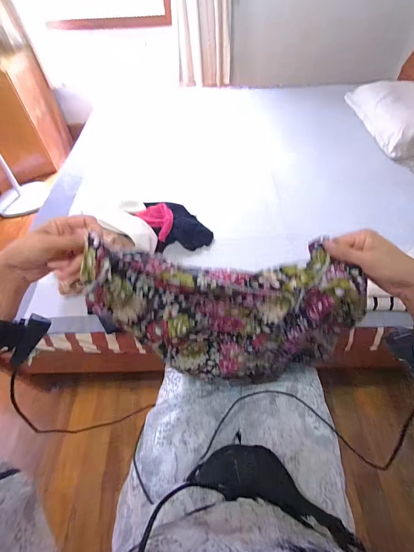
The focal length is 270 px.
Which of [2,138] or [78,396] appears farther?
[2,138]

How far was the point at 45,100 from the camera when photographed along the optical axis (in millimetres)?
1993

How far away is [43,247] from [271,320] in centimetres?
36.1

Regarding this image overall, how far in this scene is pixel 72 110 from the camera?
2.15 m

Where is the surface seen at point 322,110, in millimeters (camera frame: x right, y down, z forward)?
(650, -932, 1533)

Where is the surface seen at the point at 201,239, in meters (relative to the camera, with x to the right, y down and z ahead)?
(-0.019, -0.127, 0.956)

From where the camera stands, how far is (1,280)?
0.35 metres

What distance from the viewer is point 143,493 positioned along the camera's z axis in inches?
20.72

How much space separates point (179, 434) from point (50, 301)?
59.8cm

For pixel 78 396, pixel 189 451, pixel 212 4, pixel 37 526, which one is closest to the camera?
pixel 37 526

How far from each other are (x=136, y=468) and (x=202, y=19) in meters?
2.31

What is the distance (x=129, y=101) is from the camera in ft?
7.01

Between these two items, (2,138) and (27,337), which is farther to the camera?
(2,138)

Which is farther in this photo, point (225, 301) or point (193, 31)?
point (193, 31)

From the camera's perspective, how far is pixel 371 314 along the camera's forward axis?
0.77m

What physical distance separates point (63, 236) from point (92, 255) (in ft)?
0.19

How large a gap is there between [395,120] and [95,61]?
200.8 centimetres

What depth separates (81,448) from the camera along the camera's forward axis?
3.337 feet

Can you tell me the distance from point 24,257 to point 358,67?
2.81 metres

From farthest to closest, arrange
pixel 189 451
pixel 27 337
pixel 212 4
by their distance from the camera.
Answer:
pixel 212 4 > pixel 189 451 > pixel 27 337

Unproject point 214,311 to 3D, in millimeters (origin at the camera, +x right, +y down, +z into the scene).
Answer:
(14, 62, 479)

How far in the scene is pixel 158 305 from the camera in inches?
17.87

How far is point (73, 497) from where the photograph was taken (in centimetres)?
92.9
